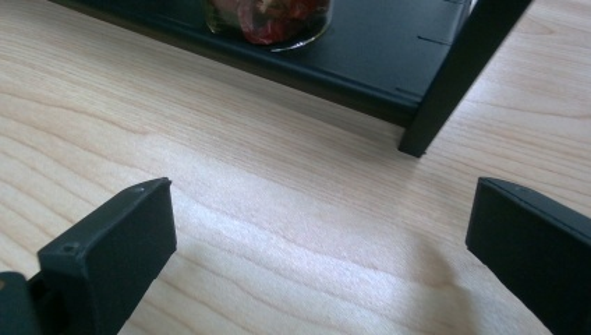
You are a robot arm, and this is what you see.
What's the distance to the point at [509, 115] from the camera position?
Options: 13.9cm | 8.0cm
13.9cm
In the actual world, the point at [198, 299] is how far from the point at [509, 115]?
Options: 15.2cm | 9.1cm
15.2cm
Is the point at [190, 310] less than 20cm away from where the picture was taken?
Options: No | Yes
Yes
